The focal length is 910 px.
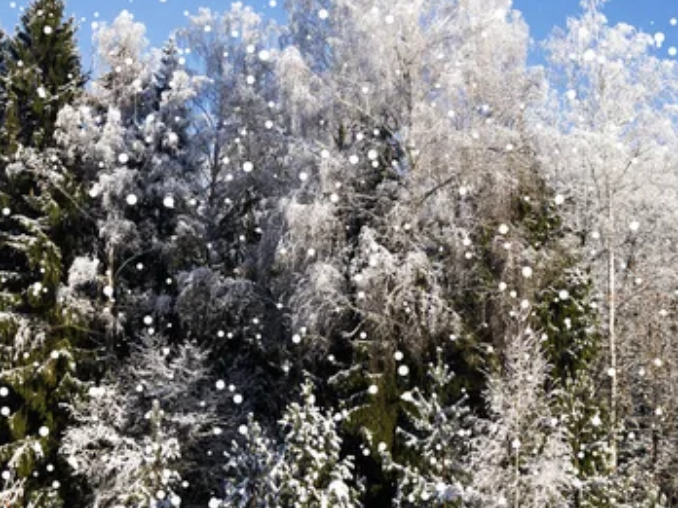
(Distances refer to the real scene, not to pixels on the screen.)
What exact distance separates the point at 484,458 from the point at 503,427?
0.58m

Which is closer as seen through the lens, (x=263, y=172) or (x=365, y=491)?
(x=365, y=491)

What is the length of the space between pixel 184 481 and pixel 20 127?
8589mm

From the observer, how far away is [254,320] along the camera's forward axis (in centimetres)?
1878

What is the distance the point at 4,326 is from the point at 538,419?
9.98 metres

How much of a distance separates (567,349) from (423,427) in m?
4.19

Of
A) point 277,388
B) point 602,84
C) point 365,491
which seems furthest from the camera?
point 602,84

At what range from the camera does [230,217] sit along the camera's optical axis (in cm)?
2033

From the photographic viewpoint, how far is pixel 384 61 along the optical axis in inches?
694

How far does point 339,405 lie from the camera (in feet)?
55.0

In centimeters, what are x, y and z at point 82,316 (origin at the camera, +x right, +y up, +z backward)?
(-527, -129, -1847)

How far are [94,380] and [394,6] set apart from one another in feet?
31.3

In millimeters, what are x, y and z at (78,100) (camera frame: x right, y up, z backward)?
(-5914, 3506, -20294)

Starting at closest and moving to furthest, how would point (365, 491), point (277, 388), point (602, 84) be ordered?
point (365, 491) < point (277, 388) < point (602, 84)

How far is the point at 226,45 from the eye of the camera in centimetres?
2149

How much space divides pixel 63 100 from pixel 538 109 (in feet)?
34.7

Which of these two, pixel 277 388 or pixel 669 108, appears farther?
pixel 669 108

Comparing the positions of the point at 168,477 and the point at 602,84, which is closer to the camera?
the point at 168,477

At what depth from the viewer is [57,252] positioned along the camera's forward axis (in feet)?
59.7

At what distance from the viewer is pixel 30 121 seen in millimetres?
20070

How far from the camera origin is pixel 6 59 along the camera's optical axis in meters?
20.8

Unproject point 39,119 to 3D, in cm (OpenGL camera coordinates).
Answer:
(-665, 299, -1979)

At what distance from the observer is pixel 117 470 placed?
16.6 meters
